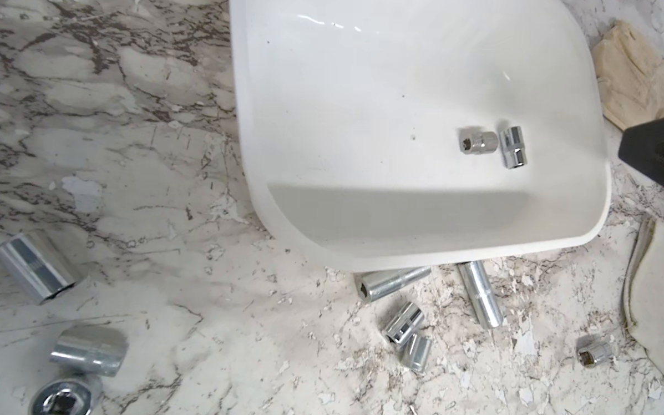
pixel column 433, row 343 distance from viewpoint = 10 in
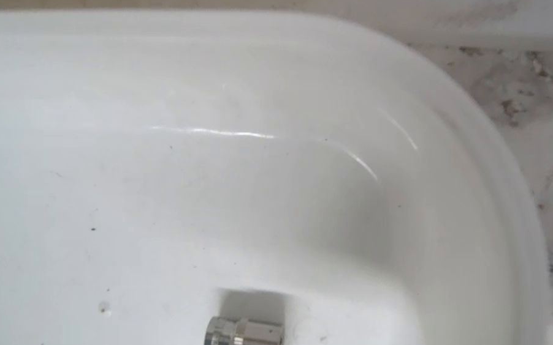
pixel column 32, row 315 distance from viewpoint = 6 in
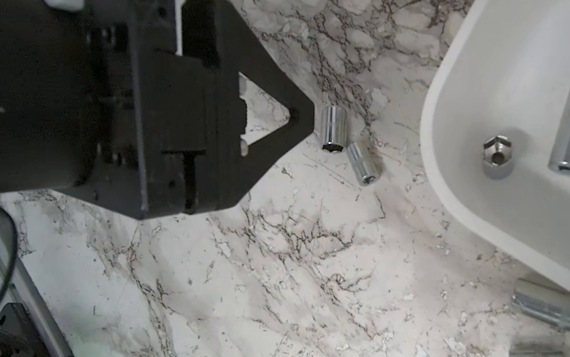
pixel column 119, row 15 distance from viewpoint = 5 in
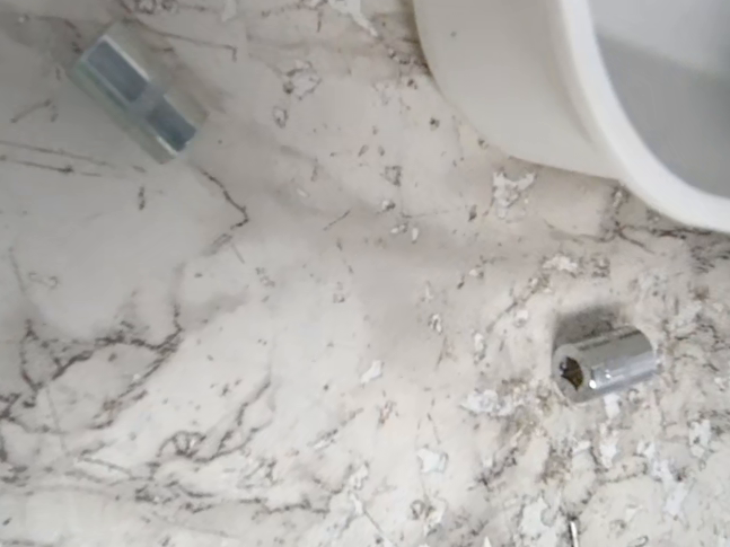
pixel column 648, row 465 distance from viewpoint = 10 in
